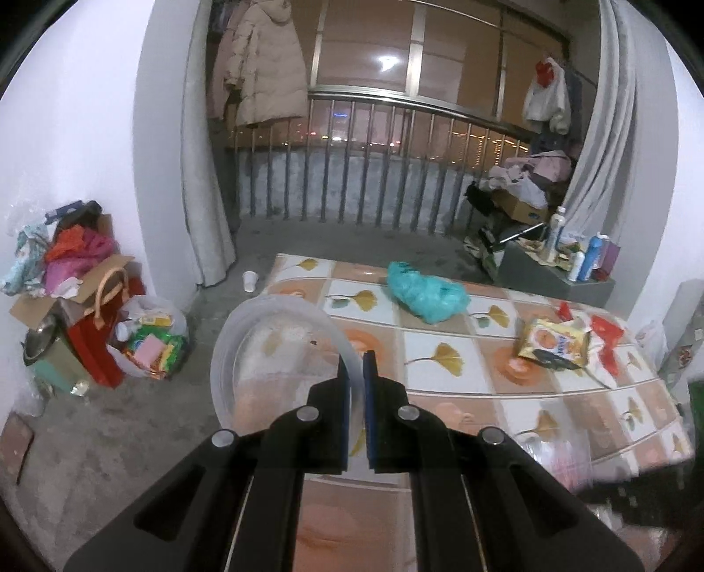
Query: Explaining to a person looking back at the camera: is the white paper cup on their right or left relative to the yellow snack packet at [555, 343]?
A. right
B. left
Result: A
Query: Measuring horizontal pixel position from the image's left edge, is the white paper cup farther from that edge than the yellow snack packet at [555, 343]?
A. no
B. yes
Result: A
